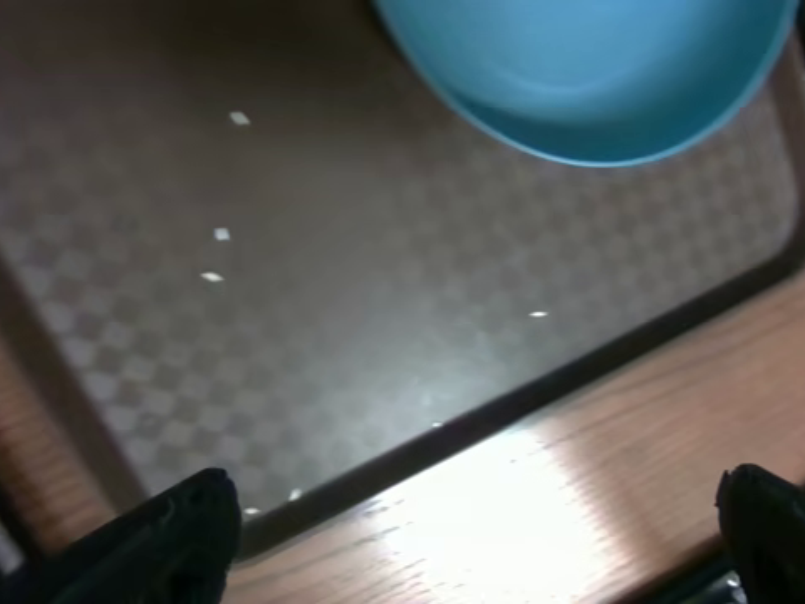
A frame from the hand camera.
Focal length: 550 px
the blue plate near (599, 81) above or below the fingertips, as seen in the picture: Above
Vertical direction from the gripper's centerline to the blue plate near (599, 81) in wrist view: Up
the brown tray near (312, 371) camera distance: 26.5 cm
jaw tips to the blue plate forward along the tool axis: 23.0 cm
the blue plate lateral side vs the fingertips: Right
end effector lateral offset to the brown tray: Left 7.9 cm
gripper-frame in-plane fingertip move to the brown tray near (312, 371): Left 7.9 cm / down 7.4 cm
